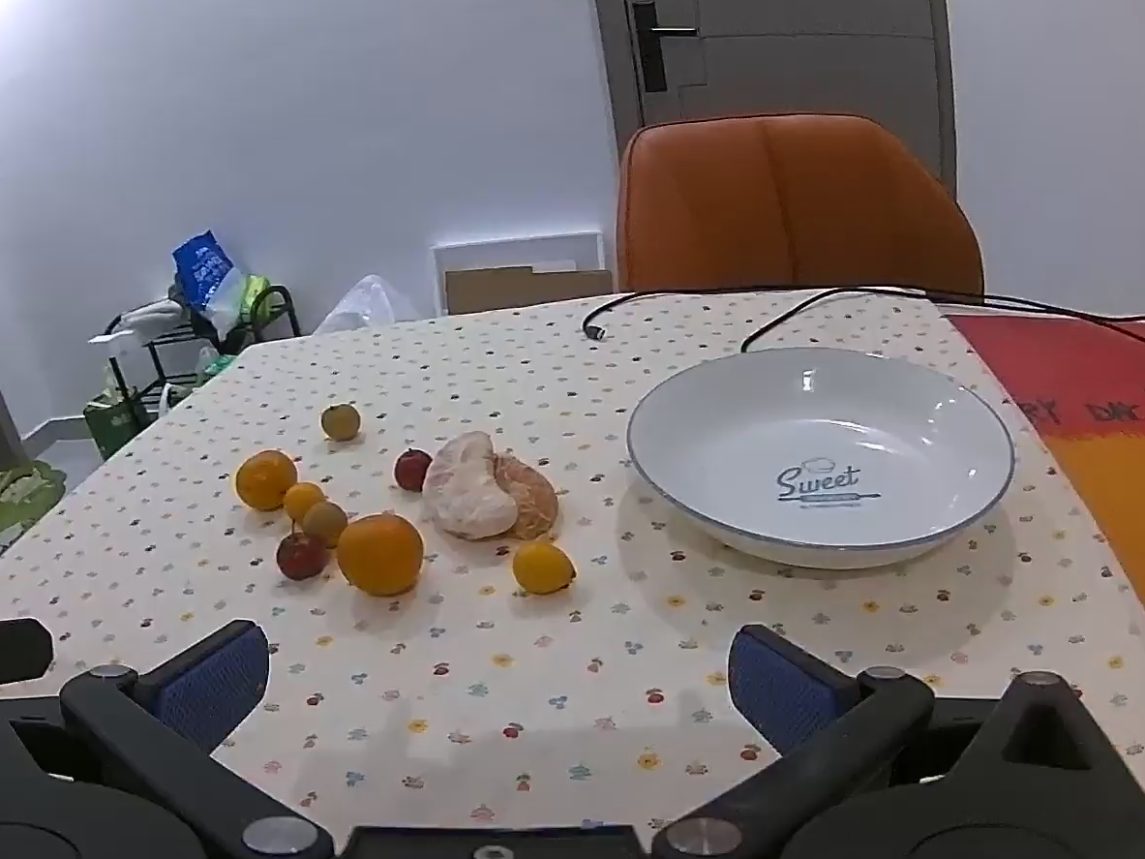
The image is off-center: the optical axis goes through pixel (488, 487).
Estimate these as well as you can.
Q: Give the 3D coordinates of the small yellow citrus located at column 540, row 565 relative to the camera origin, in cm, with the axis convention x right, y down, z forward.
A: (2.1, 5.0, 32.6)
